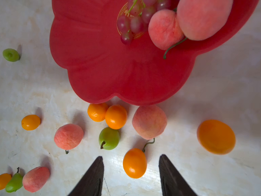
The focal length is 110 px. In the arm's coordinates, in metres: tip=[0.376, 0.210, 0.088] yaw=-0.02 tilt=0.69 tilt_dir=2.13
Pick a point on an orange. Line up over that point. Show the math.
Orange: at (135, 162)
Spot straight below the gripper: (151, 139)
Offset right in the image ≈ -0.016 m
Offset up in the image ≈ -0.023 m
Image right, in the arm's axes = (cos(yaw), sin(yaw)) = (cos(-0.02), sin(-0.02)) = (1.000, -0.020)
Image up, in the arm's axes = (-sin(yaw), cos(yaw)) = (0.020, 1.000)
Move = offset right * image right + offset up * image up = -0.016 * (1.000, -0.020) + (-0.023) * (0.020, 1.000) = (-0.016, -0.023) m
Target = tip + move = (0.376, 0.210) + (-0.016, -0.023) = (0.360, 0.187) m
Length of the move = sqrt((-0.016)^2 + (-0.023)^2) = 0.028 m
Already lined up (within 0.02 m)? 0.028 >= 0.02, so no
